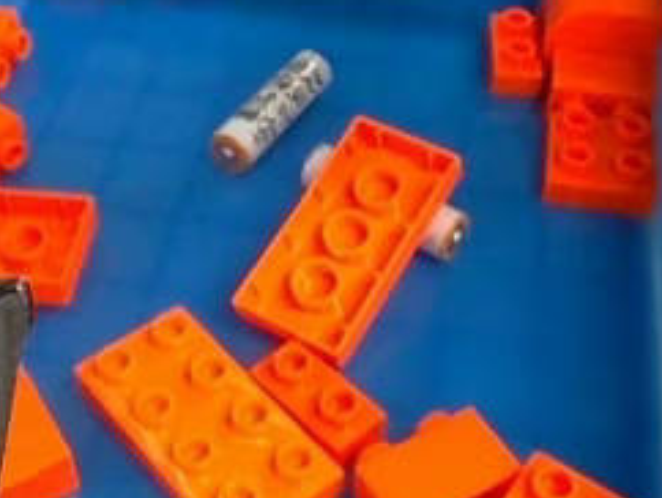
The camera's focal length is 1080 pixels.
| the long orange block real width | 0.03 m |
